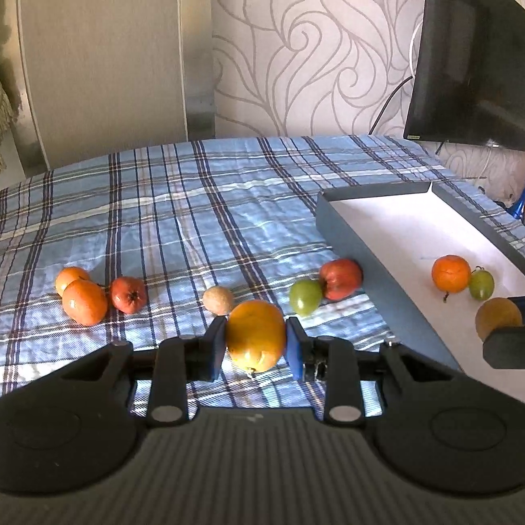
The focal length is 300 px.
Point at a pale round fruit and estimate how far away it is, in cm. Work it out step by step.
Position in the image: (218, 299)
Opposite edges: (202, 300), (234, 300)
Apparent size = 234 − 202 = 32 px
True size ≈ 2.5 cm
Distance = focal length × true size / apparent size = 300 × 2.5 / 32 = 23.4 cm
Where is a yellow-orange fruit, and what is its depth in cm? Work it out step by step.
Position in the image: (256, 335)
Opposite edges: (256, 299), (256, 372)
Apparent size = 372 − 299 = 73 px
True size ≈ 3.6 cm
Distance = focal length × true size / apparent size = 300 × 3.6 / 73 = 14.8 cm
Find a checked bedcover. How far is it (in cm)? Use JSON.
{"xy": [177, 210], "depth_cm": 34.5}
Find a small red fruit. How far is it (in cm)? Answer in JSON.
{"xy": [129, 295], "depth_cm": 22.1}
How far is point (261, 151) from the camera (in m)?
0.454
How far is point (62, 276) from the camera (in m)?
0.226
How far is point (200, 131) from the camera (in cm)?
52.0
